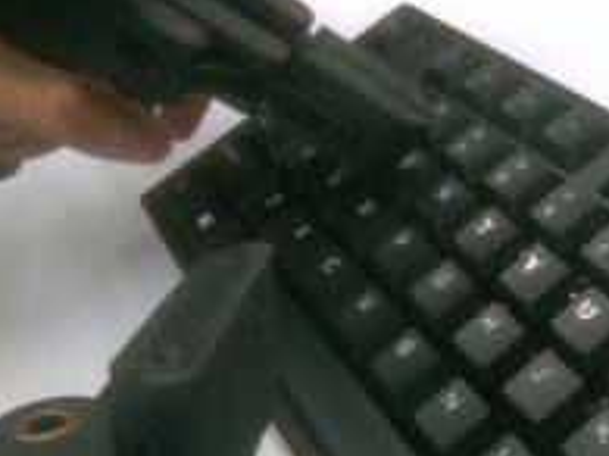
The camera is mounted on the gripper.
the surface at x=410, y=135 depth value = 0.190 metres
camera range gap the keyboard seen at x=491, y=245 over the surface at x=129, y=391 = 0.102 metres
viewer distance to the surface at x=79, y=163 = 0.317 metres
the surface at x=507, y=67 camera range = 0.217 metres
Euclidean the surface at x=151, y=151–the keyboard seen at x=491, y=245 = 0.104 metres
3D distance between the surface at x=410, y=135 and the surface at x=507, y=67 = 0.053 metres
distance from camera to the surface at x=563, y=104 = 0.196 metres
